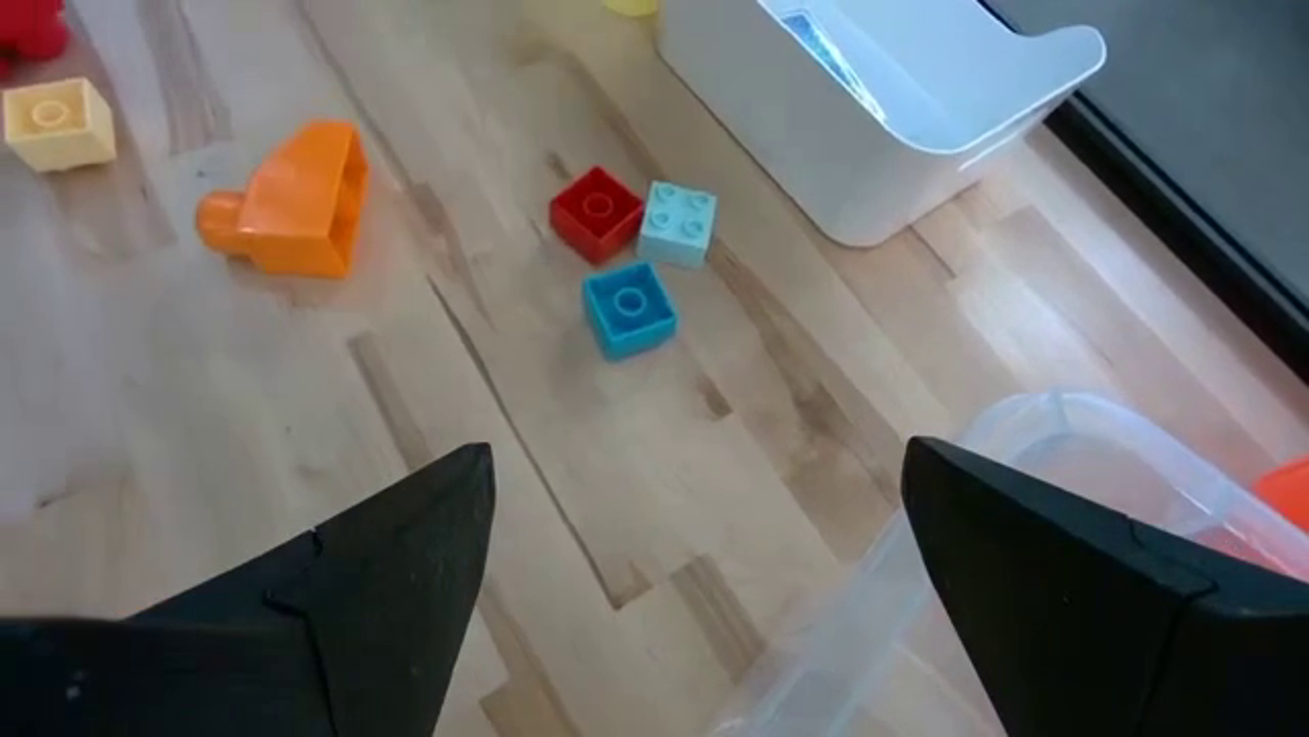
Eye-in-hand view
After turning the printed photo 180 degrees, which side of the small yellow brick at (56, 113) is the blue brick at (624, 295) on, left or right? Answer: Left
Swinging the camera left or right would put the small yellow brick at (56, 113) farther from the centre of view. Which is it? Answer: Right
